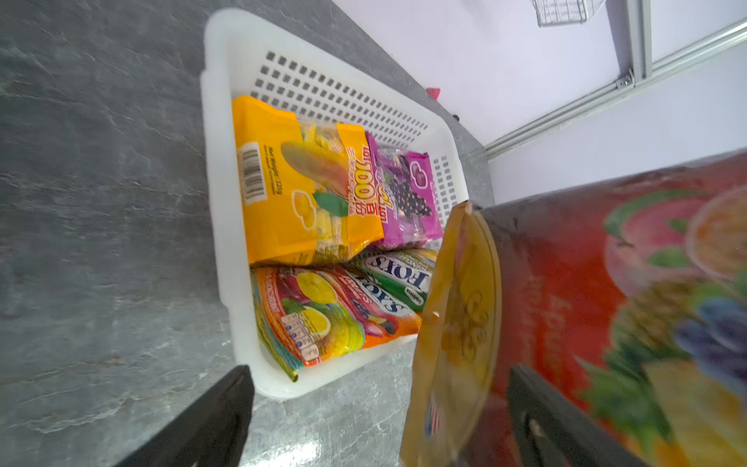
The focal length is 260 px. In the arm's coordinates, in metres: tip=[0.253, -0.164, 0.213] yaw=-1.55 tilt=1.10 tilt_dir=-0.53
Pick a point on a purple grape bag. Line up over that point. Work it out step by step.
Purple grape bag: pixel (405, 193)
Spot straight below the gripper: (265, 366)
Offset right in the picture ≈ 0.184 m
Offset up in the picture ≈ 0.197 m
Picture right, in the arm's axes = (cos(yaw), sin(yaw)) = (cos(-1.55), sin(-1.55)) = (0.021, -1.000)
Picture up, in the arm's axes = (-sin(yaw), cos(yaw)) = (1.000, 0.021)
Move = offset right × picture right + offset up × picture up = 0.184 × (0.021, -1.000) + 0.197 × (1.000, 0.021) = (0.201, -0.180) m
New position = tip + move = (0.253, -0.164) + (0.201, -0.180) = (0.454, -0.344) m
Length of the move = √(0.201² + (-0.180)²) = 0.270 m
Lined up to begin with (within 0.02 m)? 0.270 ≥ 0.02, so no
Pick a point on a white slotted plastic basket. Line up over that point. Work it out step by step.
White slotted plastic basket: pixel (260, 62)
Spot straight below the gripper: (265, 366)
Offset right in the picture ≈ -0.034 m
Offset up in the picture ≈ 0.224 m
Picture right, in the arm's axes = (cos(yaw), sin(yaw)) = (cos(-1.55), sin(-1.55)) = (0.021, -1.000)
Picture up, in the arm's axes = (-sin(yaw), cos(yaw)) = (1.000, 0.021)
Move = offset right × picture right + offset up × picture up = -0.034 × (0.021, -1.000) + 0.224 × (1.000, 0.021) = (0.223, 0.039) m
New position = tip + move = (0.253, -0.164) + (0.223, 0.039) = (0.476, -0.125) m
Length of the move = √(0.223² + 0.039²) = 0.226 m
Lined up to begin with (within 0.02 m)? 0.226 ≥ 0.02, so no
